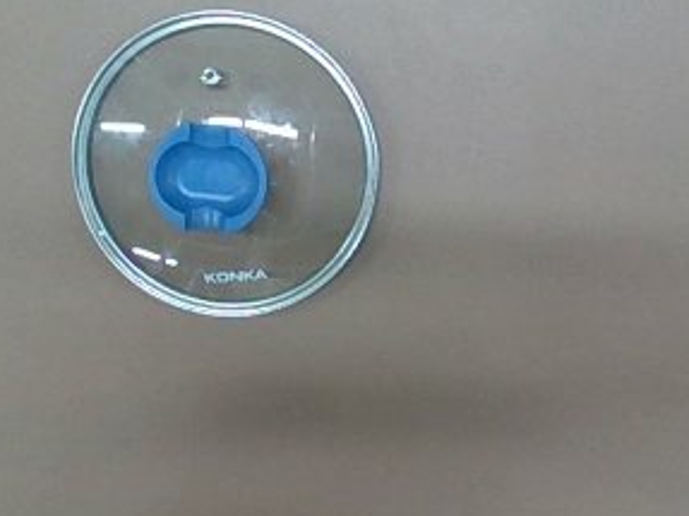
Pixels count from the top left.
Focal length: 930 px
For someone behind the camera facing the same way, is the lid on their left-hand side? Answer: yes
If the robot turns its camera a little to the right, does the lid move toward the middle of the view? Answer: no
